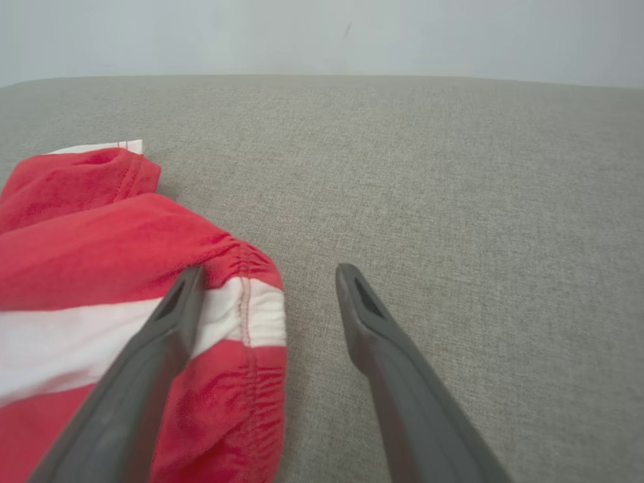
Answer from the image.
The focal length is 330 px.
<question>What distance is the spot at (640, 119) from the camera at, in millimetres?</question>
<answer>255 mm</answer>
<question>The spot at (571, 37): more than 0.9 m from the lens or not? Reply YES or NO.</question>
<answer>NO</answer>
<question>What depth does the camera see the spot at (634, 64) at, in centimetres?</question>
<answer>41 cm</answer>
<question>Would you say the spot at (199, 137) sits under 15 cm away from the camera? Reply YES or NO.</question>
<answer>NO</answer>
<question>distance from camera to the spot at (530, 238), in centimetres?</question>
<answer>17 cm</answer>
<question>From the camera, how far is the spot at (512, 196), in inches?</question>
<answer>8 in</answer>
